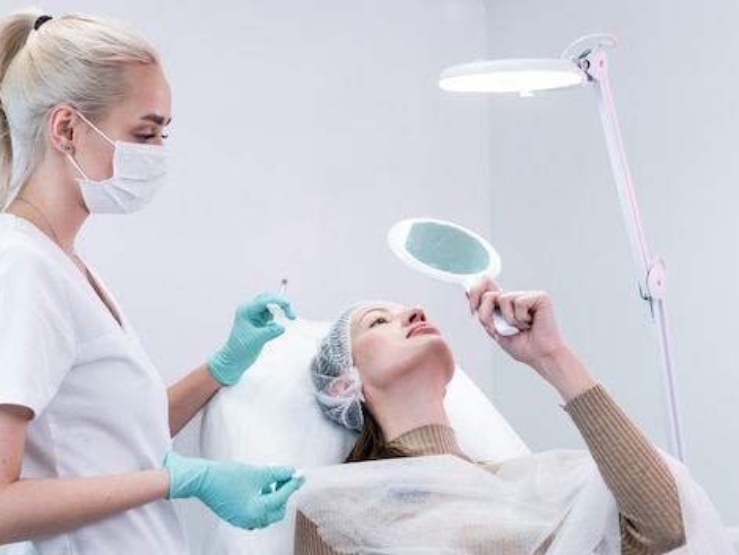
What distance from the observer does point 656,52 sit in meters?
2.15

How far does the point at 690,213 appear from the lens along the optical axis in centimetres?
206

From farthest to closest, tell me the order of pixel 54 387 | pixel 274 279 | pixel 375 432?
1. pixel 274 279
2. pixel 375 432
3. pixel 54 387

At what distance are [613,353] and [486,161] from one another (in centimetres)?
59

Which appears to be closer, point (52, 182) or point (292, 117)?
point (52, 182)

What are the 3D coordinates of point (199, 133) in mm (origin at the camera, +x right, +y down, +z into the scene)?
(-327, -277, 2259)

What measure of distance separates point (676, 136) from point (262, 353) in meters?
0.83

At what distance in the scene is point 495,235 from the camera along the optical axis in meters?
2.61

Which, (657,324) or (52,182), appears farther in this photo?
(657,324)

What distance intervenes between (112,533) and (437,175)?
142cm

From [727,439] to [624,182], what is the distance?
1.89 ft

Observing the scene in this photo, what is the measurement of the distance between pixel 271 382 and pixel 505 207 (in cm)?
91

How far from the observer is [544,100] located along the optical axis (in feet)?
8.04

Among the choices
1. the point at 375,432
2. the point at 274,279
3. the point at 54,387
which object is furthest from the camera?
the point at 274,279

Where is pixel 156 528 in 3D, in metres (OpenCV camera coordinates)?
(-0.25, 0.29, 1.36)

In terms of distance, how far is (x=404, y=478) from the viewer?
1.55 meters

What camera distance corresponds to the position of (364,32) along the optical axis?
248 centimetres

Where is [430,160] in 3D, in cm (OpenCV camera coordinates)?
(13, -26, 256)

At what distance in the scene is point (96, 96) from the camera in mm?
1301

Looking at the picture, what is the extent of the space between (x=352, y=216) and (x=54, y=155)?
1181 millimetres

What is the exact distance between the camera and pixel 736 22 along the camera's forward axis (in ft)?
6.45

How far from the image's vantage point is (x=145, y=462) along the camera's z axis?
134 cm

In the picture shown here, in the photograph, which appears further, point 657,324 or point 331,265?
point 331,265
